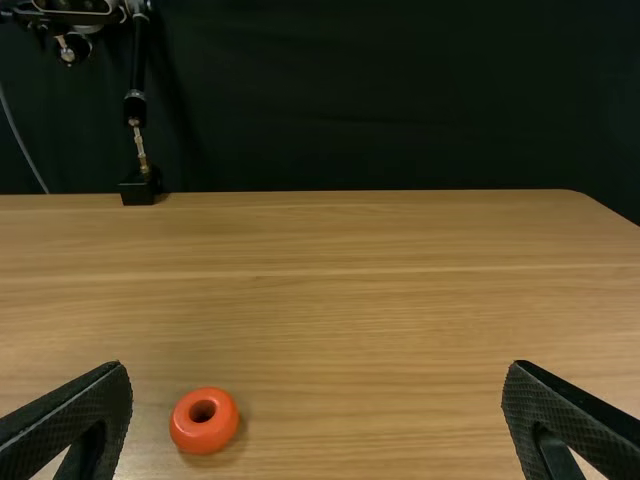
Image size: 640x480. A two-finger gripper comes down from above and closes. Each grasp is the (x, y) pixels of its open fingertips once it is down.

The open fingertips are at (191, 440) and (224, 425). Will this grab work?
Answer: No

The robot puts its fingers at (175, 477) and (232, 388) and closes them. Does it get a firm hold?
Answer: Yes

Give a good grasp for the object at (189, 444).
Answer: [[155, 446], [253, 411]]

